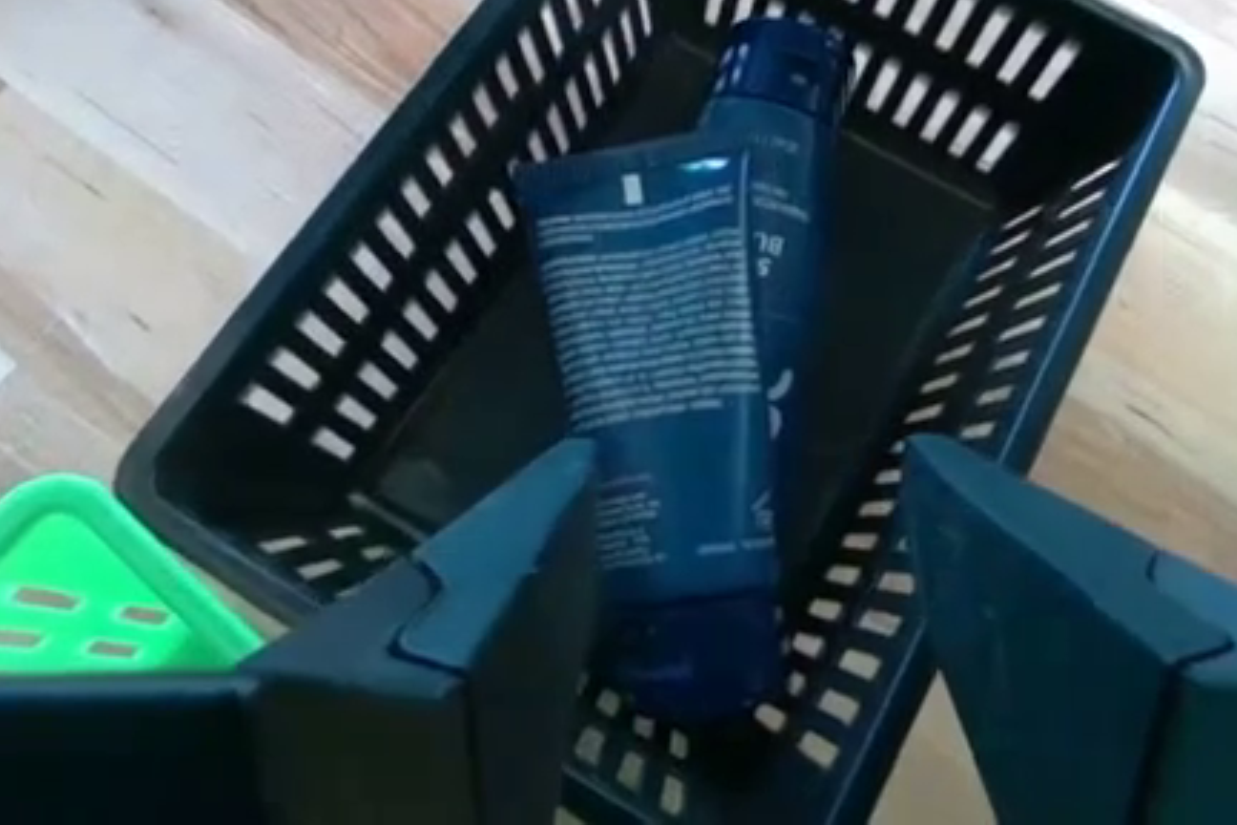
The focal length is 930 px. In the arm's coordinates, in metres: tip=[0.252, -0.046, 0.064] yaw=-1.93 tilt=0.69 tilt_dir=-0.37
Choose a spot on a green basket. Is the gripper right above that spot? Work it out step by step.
Green basket: at (30, 582)
Spot straight below the gripper: (738, 510)
Gap right in the picture ≈ -0.101 m
Gap up in the picture ≈ -0.012 m
Picture right, in the arm's axes = (cos(yaw), sin(yaw)) = (cos(-1.93), sin(-1.93)) = (-0.352, -0.936)
Picture up, in the arm's axes = (-sin(yaw), cos(yaw)) = (0.936, -0.352)
Move = gap right × picture right + gap up × picture up = -0.101 × (-0.352, -0.936) + (-0.012) × (0.936, -0.352) = (0.024, 0.099) m
New position = tip + move = (0.252, -0.046) + (0.024, 0.099) = (0.276, 0.053) m
Length of the move = √(0.024² + 0.099²) = 0.102 m
Lined up (within 0.02 m)? 0.102 ≥ 0.02, so no
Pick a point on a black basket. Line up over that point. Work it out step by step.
Black basket: at (287, 379)
Spot straight below the gripper: (738, 510)
Gap right in the picture ≈ -0.072 m
Gap up in the picture ≈ 0.019 m
Picture right, in the arm's axes = (cos(yaw), sin(yaw)) = (cos(-1.93), sin(-1.93)) = (-0.352, -0.936)
Picture up, in the arm's axes = (-sin(yaw), cos(yaw)) = (0.936, -0.352)
Move = gap right × picture right + gap up × picture up = -0.072 × (-0.352, -0.936) + 0.019 × (0.936, -0.352) = (0.043, 0.061) m
New position = tip + move = (0.252, -0.046) + (0.043, 0.061) = (0.295, 0.015) m
Length of the move = √(0.043² + 0.061²) = 0.075 m
Lined up already (within 0.02 m)? 0.075 ≥ 0.02, so no
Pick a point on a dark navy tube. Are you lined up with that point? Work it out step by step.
Dark navy tube: at (674, 413)
Spot straight below the gripper: (738, 510)
Gap right in the picture ≈ -0.011 m
Gap up in the picture ≈ 0.016 m
Picture right, in the arm's axes = (cos(yaw), sin(yaw)) = (cos(-1.93), sin(-1.93)) = (-0.352, -0.936)
Picture up, in the arm's axes = (-sin(yaw), cos(yaw)) = (0.936, -0.352)
Move = gap right × picture right + gap up × picture up = -0.011 × (-0.352, -0.936) + 0.016 × (0.936, -0.352) = (0.019, 0.005) m
New position = tip + move = (0.252, -0.046) + (0.019, 0.005) = (0.271, -0.041) m
Length of the move = √(0.019² + 0.005²) = 0.01965 m
Lined up (within 0.02 m)? 0.01965 < 0.02, so yes
